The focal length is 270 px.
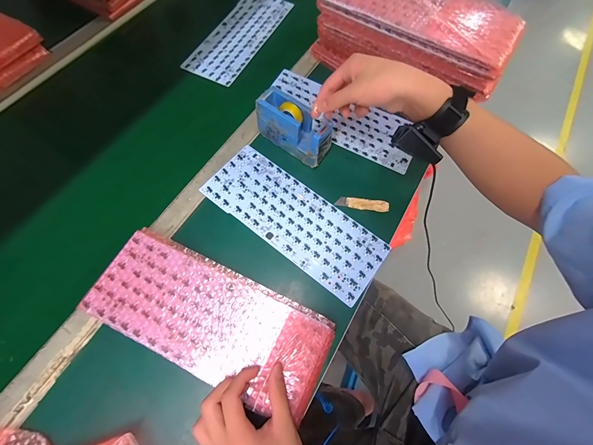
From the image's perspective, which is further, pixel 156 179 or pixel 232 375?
pixel 156 179

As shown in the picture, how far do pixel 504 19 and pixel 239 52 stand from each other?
0.487 metres

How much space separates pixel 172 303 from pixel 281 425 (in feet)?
0.657

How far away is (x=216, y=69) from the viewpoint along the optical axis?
0.581 m

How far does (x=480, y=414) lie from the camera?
0.293m

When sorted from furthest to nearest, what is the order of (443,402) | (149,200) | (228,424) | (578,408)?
(149,200) > (443,402) > (228,424) > (578,408)

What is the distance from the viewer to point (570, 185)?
324mm

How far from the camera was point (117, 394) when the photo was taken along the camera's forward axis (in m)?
0.335

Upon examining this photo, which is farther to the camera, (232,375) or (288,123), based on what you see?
(288,123)

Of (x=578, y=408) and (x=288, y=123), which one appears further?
(x=288, y=123)

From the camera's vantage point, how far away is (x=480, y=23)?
0.427 meters

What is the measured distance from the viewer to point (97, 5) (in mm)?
587

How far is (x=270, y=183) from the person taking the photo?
47.5 cm

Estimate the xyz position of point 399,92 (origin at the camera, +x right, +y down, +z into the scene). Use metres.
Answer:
(0.130, -0.163, 0.344)

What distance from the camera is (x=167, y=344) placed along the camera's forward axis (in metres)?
0.349

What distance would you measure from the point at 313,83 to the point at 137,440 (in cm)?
62.9

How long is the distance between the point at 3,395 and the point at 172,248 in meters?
0.260

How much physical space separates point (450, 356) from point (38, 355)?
634mm

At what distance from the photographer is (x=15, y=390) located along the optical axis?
1.120 ft

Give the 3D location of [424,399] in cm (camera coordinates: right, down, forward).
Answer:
(20.9, 28.9, 44.8)

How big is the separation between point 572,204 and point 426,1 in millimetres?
382

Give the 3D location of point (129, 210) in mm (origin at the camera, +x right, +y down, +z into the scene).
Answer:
(-367, -27, 601)

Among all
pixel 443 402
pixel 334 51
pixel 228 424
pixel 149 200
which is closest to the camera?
pixel 228 424
